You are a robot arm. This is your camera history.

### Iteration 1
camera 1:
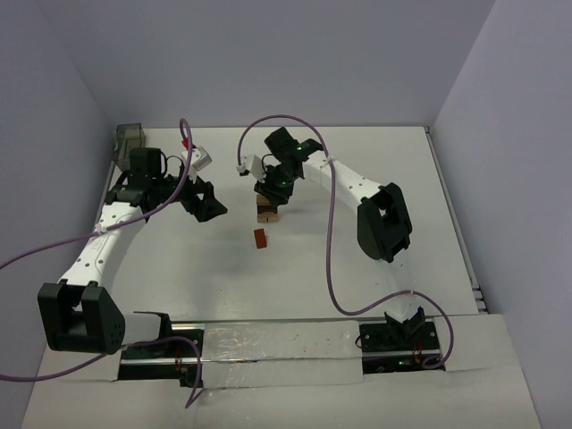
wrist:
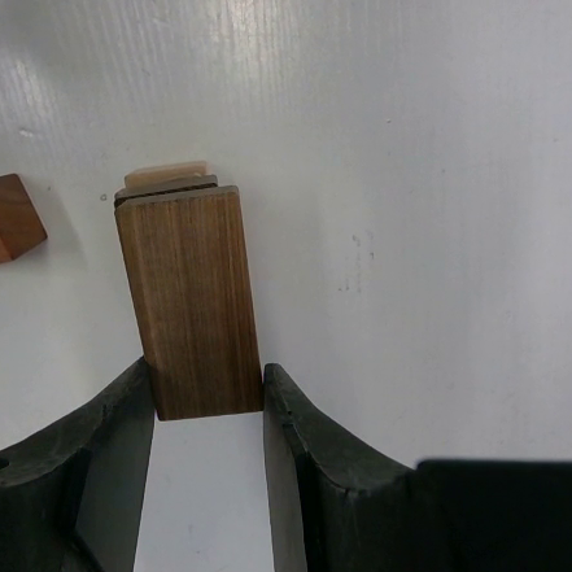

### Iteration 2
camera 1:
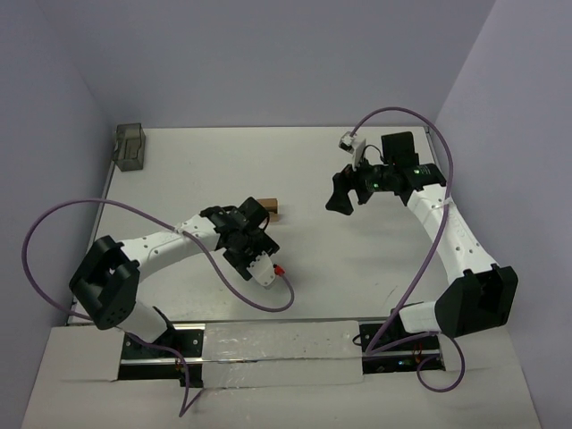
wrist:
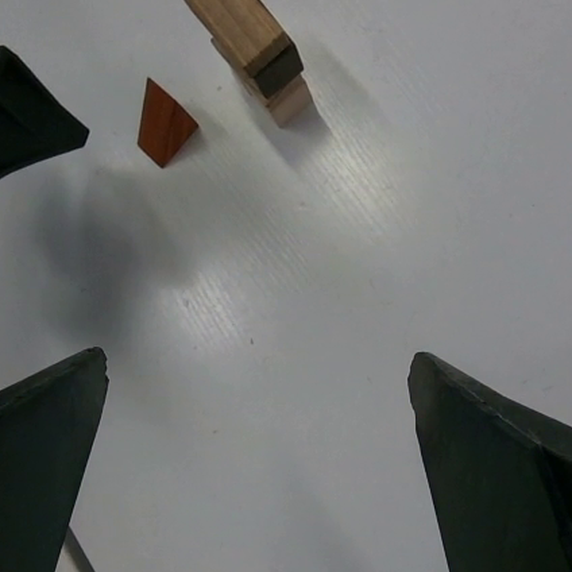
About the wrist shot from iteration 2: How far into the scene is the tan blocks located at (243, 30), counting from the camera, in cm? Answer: It's roughly 28.6 cm from the lens.
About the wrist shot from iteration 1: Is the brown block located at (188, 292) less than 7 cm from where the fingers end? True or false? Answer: True.
